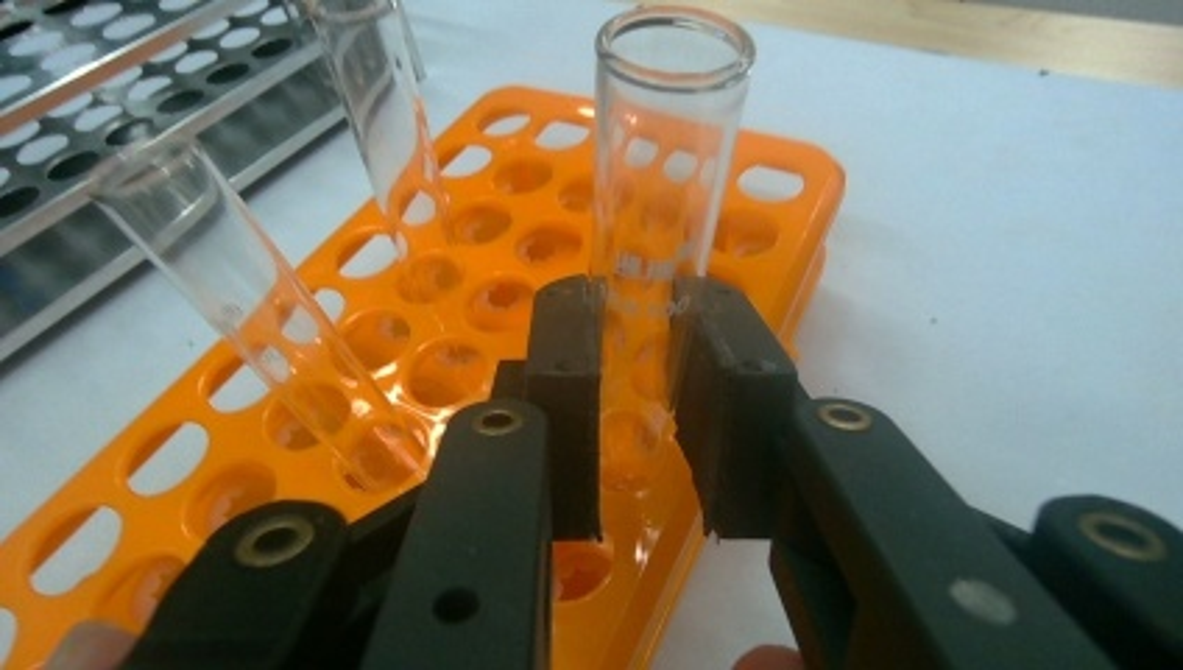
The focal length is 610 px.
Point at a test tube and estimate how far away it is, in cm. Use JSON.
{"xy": [166, 196], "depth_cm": 7.9}
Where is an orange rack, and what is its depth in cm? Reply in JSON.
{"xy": [216, 453], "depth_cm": 13.1}
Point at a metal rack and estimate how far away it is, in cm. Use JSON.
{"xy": [129, 57], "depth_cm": 21.3}
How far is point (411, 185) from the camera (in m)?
0.134
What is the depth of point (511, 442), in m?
0.070
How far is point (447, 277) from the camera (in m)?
0.157
